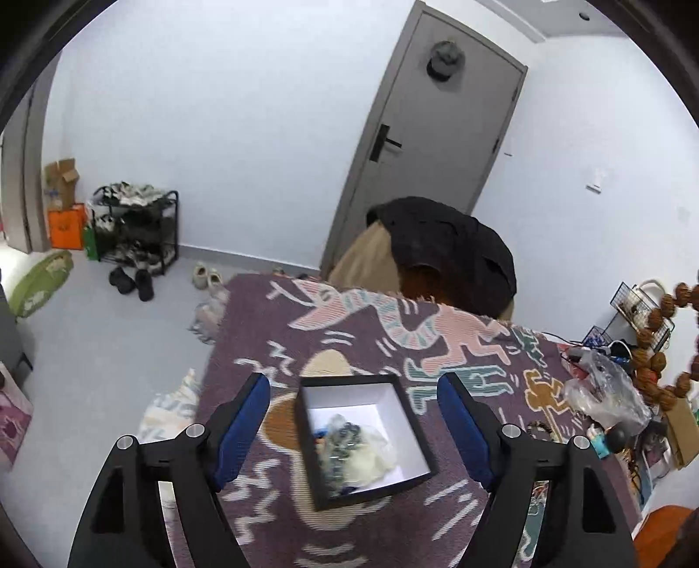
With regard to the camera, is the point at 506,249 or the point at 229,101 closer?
the point at 506,249

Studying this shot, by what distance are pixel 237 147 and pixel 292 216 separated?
0.562 metres

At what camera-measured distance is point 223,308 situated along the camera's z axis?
14.59 inches

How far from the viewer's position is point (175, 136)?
1.108m

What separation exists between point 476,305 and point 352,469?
61.3 cm

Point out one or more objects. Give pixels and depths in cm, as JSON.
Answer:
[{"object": "box", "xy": [413, 441], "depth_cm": 22.9}]

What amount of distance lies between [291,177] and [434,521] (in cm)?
162.6

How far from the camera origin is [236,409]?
0.276 ft

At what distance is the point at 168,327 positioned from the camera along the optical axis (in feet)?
3.754

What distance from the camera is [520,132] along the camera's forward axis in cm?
119.3

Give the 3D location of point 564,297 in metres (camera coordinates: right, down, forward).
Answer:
(0.953, -0.029, 0.930)

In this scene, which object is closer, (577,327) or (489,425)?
(489,425)

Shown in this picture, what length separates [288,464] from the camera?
21.7cm

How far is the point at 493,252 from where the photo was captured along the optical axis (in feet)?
2.310

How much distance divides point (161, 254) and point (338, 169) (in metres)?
1.205

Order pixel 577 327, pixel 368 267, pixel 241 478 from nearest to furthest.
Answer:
pixel 241 478
pixel 368 267
pixel 577 327

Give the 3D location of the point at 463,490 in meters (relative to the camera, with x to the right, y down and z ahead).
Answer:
(0.127, 0.213, 0.233)

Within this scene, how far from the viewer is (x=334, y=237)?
5.585 ft
